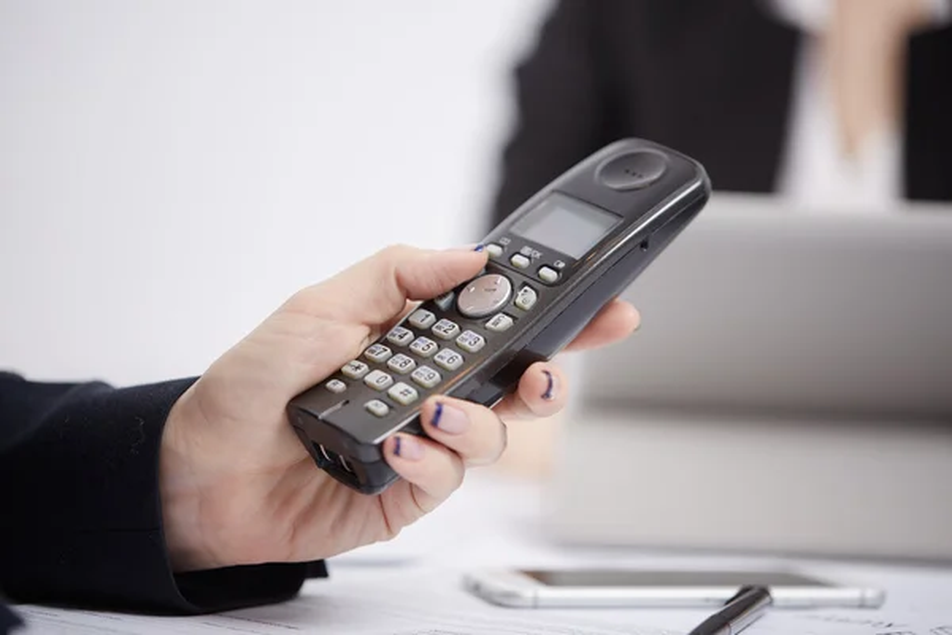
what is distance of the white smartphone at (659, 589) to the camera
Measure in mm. 517 mm
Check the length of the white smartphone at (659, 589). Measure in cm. 13.4 cm
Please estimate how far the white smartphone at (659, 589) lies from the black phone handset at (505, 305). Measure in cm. 10.5 cm
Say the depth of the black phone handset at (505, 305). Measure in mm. 495 mm
